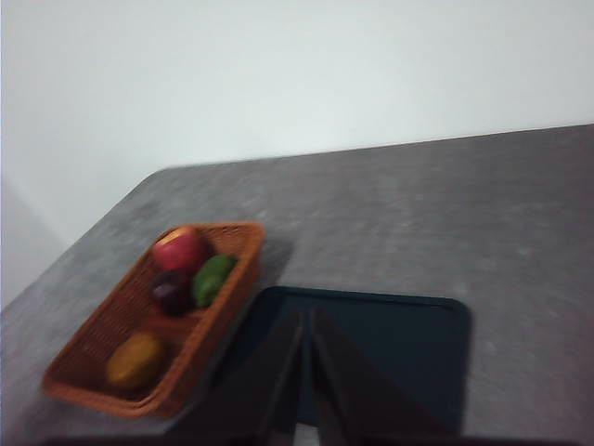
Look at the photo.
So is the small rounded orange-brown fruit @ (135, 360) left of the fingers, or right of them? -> Left, that's it.
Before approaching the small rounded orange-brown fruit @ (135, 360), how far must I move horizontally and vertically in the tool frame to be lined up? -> Go 0.192 meters left and 0.248 meters down.
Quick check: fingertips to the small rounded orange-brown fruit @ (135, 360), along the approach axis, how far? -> 0.285 meters forward.
